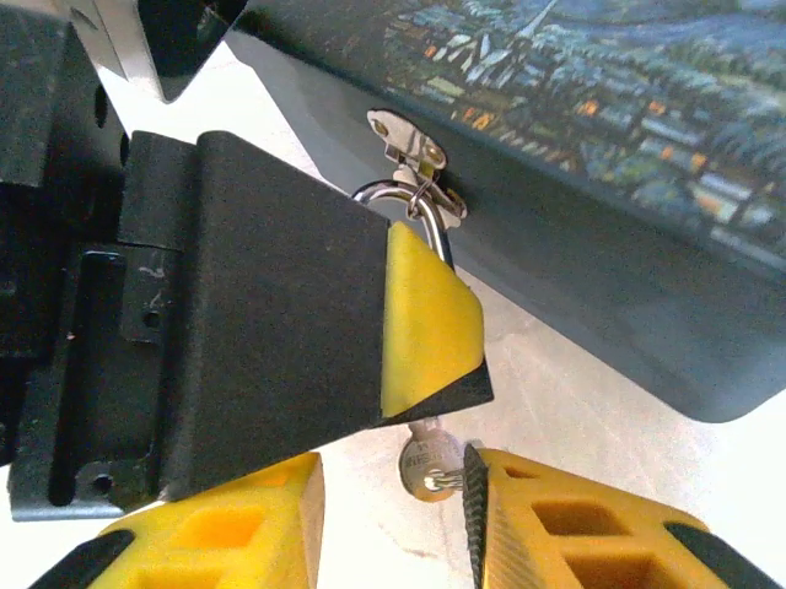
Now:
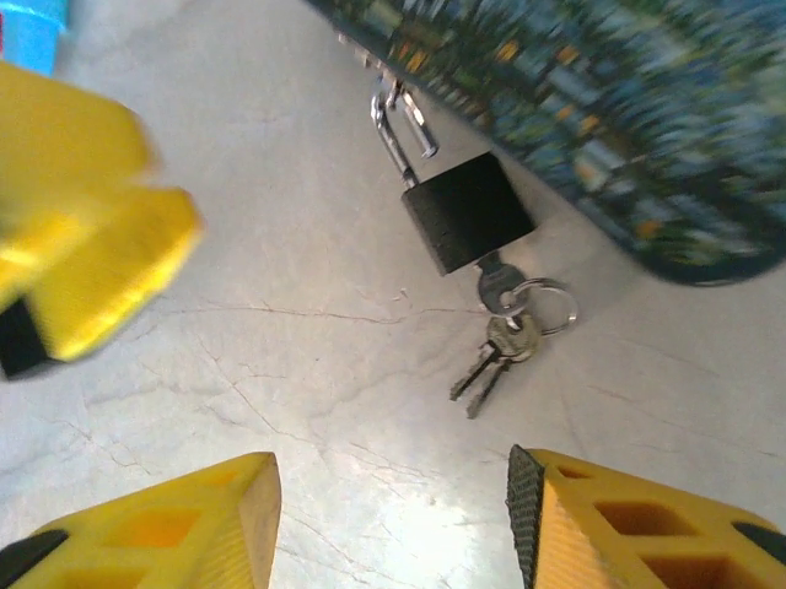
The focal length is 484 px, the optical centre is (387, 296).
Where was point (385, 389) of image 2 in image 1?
hidden
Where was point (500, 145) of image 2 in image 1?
moved
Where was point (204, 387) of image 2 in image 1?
hidden
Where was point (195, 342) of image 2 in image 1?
hidden
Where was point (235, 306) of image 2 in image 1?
hidden
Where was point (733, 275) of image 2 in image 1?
moved
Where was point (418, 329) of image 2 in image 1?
hidden
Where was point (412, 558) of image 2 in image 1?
out of view
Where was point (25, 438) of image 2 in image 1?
out of view
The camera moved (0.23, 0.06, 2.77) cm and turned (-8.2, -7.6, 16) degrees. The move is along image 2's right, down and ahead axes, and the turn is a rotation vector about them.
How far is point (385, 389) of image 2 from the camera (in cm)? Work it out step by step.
Match in image 1: hidden, so can't triangulate
Depth by eye ≈ 17.8 cm
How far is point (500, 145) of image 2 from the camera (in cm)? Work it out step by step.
Match in image 1: it moved, so can't triangulate
Depth by eye ≈ 8.3 cm
